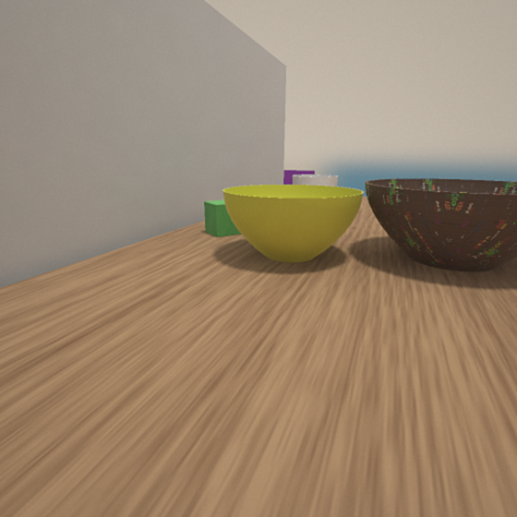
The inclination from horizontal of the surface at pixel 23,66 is 90 degrees.
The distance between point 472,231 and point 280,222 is 0.167m.
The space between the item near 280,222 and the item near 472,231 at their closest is 0.006m.
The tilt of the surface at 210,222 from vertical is 0 degrees.
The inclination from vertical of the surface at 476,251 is 41 degrees.
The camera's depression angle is 17 degrees.
